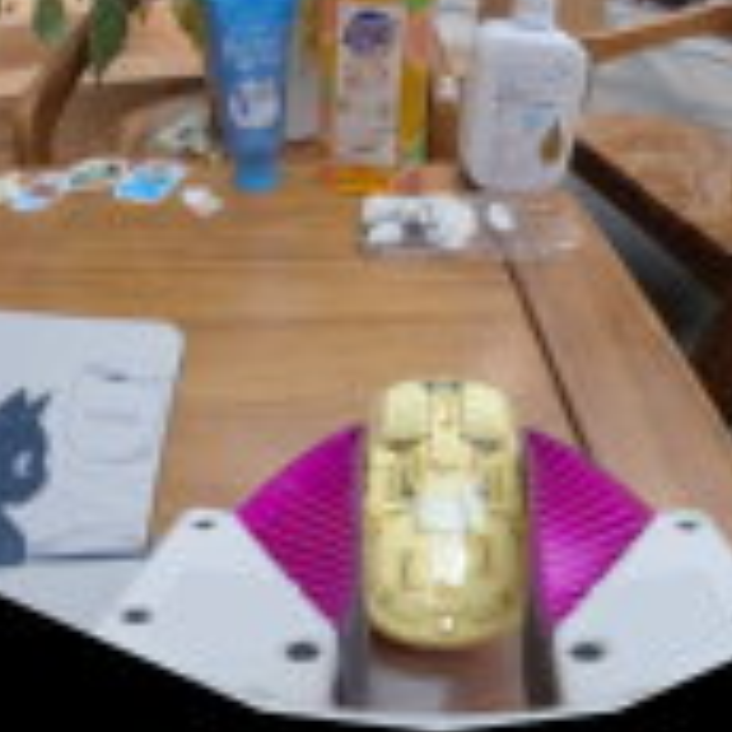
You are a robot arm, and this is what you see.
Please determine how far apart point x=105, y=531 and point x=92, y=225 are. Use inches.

9.9 inches

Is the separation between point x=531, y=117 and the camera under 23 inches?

yes

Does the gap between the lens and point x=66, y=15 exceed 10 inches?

yes

